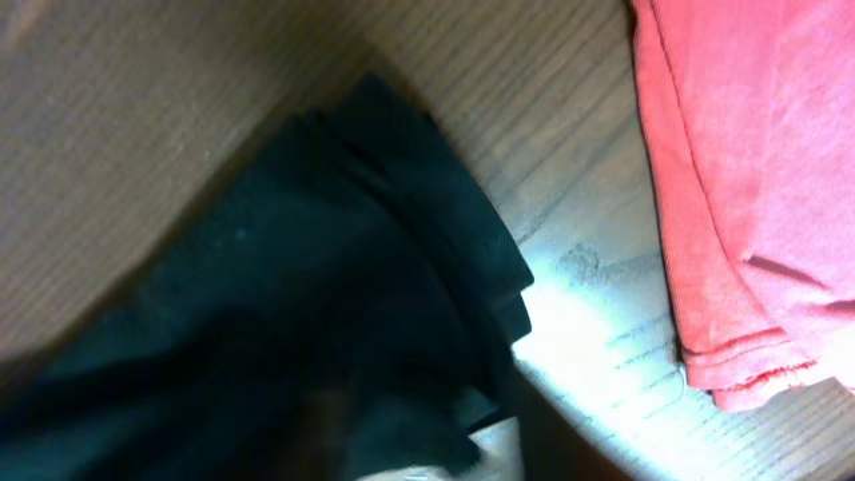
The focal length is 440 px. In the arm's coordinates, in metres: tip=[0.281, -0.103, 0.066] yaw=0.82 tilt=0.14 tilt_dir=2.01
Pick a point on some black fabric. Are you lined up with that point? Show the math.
Black fabric: at (342, 279)
Going straight down, the gripper lands at: (414, 277)
Error right in the image ≈ -0.028 m
Error up in the image ≈ -0.003 m
Image right, in the arm's axes = (cos(yaw), sin(yaw)) = (cos(0.82), sin(0.82)) = (0.682, 0.731)
Image up, in the arm's axes = (-sin(yaw), cos(yaw)) = (-0.731, 0.682)
Move = error right · image right + error up · image up = -0.028 · (0.682, 0.731) + (-0.003) · (-0.731, 0.682) = (-0.017, -0.023) m
New position = tip + move = (0.281, -0.103) + (-0.017, -0.023) = (0.264, -0.126) m
Length of the move = √((-0.017)² + (-0.023)²) = 0.029 m
Lined up (within 0.02 m)? 0.029 ≥ 0.02, so no
